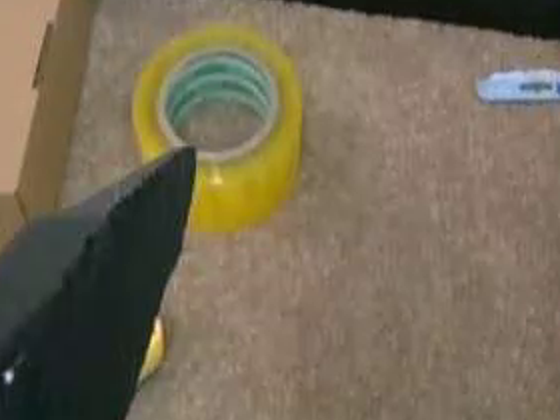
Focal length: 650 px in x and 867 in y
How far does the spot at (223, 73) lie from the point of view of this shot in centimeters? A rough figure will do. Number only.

51

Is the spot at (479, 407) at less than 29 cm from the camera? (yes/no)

no

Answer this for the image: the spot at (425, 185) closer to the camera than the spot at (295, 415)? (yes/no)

no

